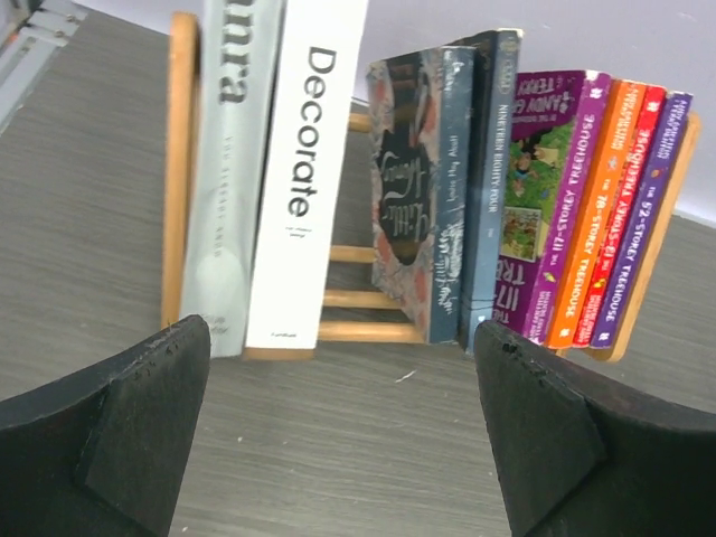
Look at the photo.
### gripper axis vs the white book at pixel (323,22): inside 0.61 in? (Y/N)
N

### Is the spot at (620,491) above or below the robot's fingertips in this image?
In the image, the spot at (620,491) is below the robot's fingertips.

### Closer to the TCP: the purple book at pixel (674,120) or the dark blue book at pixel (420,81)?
I'd say the dark blue book.

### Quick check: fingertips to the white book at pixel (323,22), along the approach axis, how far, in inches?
6.4 in forward.

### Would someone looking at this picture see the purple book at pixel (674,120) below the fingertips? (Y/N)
N.

